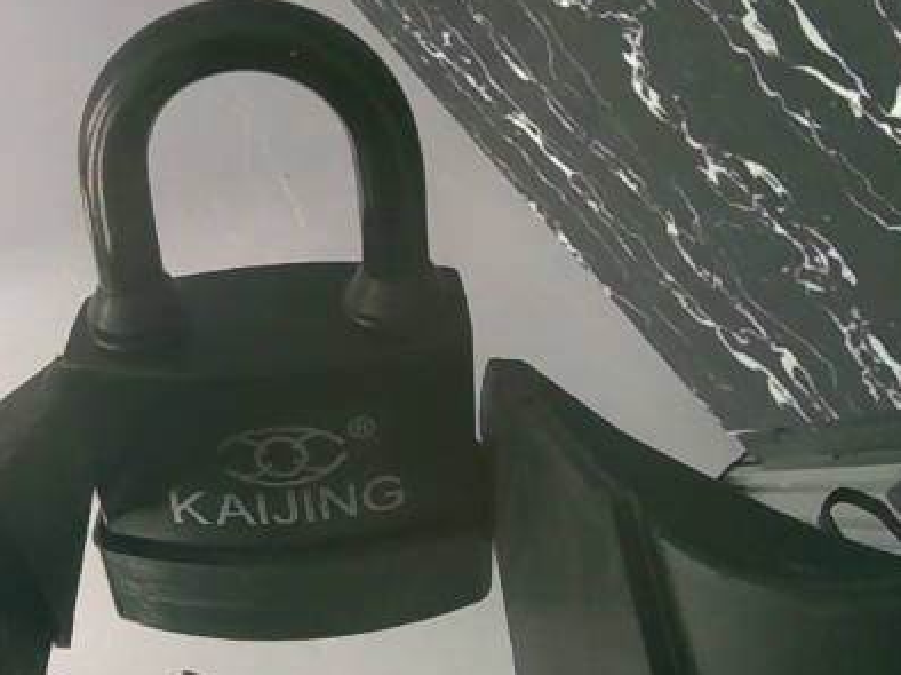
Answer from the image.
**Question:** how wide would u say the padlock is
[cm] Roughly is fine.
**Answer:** Approximately 6 cm.

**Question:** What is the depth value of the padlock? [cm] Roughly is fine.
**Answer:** Approximately 13 cm.

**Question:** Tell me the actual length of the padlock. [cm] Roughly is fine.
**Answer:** Approximately 9 cm.

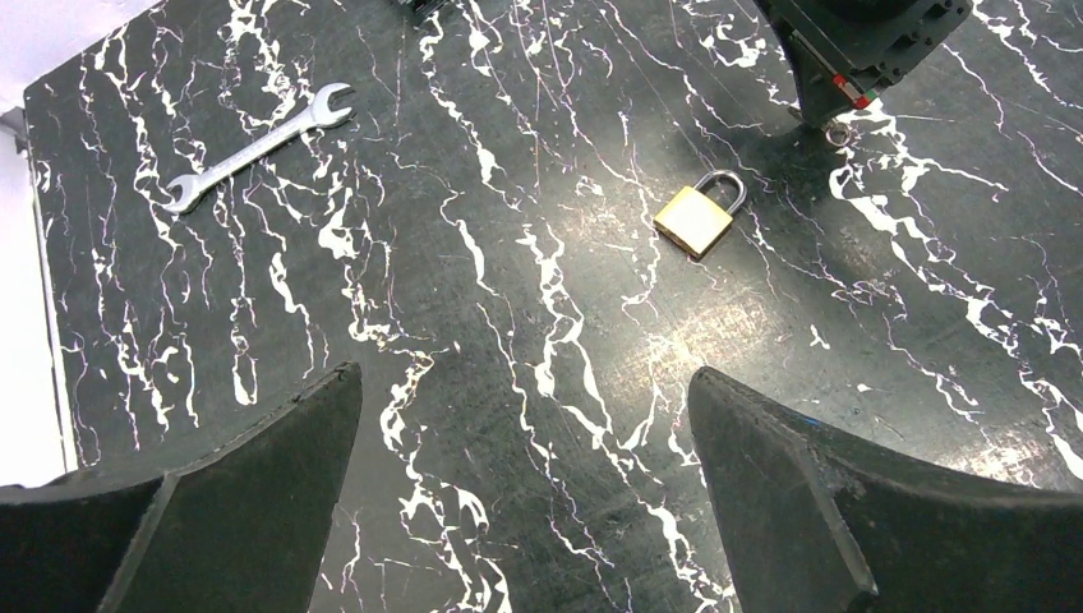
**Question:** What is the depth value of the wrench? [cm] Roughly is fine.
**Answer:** Approximately 44 cm.

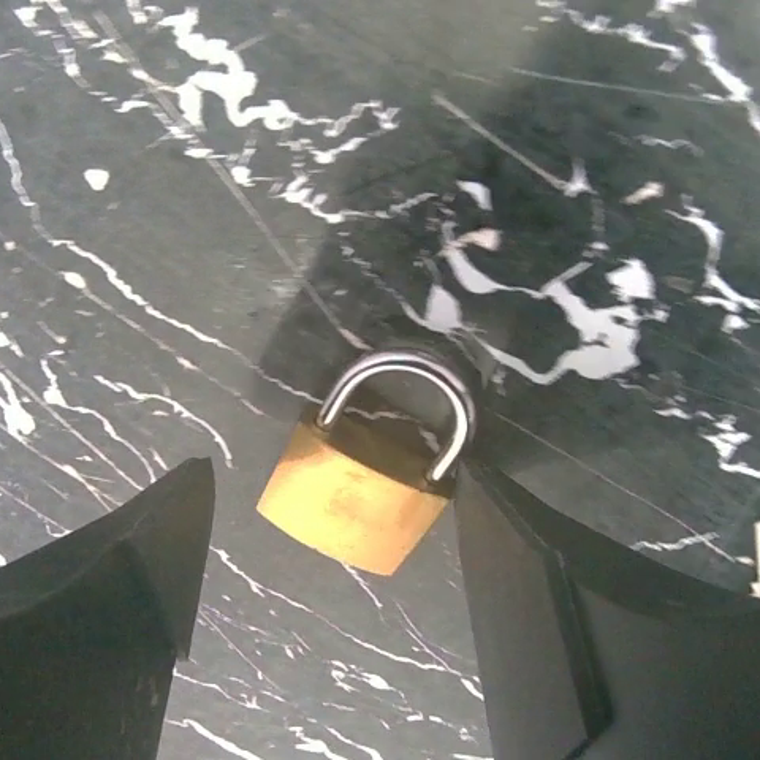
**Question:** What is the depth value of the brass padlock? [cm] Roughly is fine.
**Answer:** Approximately 14 cm.

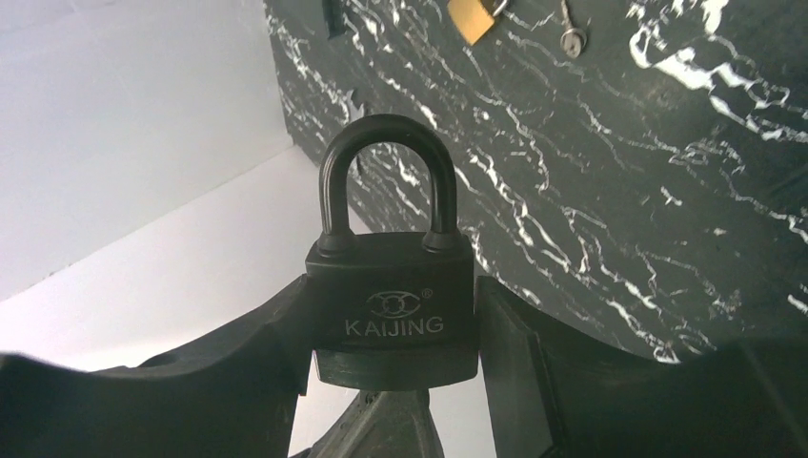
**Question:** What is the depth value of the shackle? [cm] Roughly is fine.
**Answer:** Approximately 12 cm.

